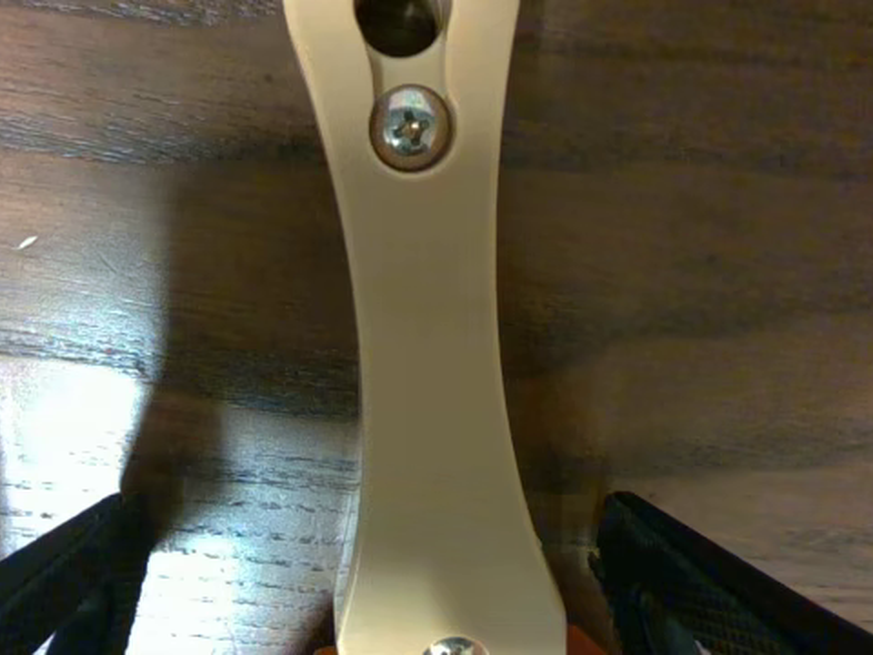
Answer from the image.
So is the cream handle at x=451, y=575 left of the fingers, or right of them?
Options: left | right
right
